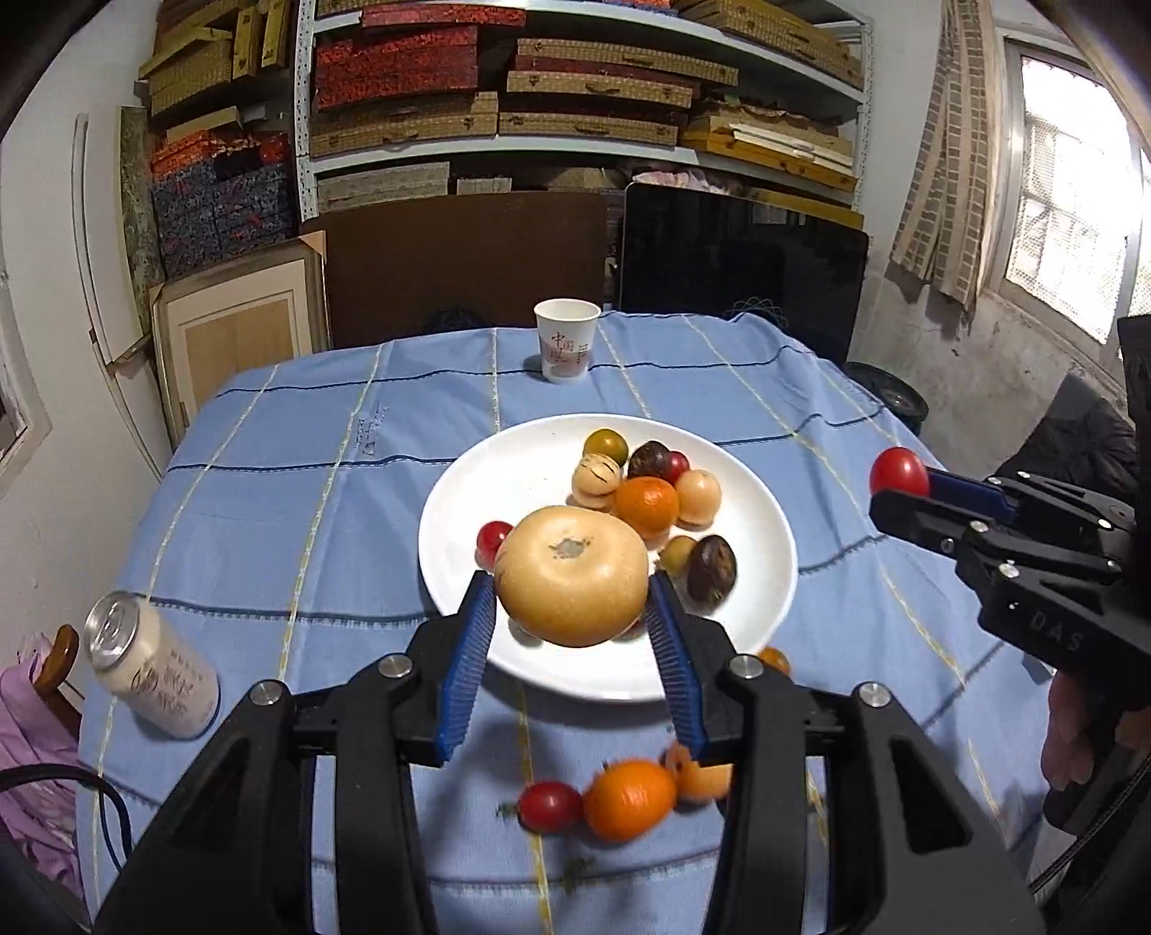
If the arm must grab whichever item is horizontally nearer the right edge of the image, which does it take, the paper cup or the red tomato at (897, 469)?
the red tomato
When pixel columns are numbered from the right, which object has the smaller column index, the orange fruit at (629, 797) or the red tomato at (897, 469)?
the red tomato
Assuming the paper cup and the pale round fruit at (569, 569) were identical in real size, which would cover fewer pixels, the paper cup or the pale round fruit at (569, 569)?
the paper cup
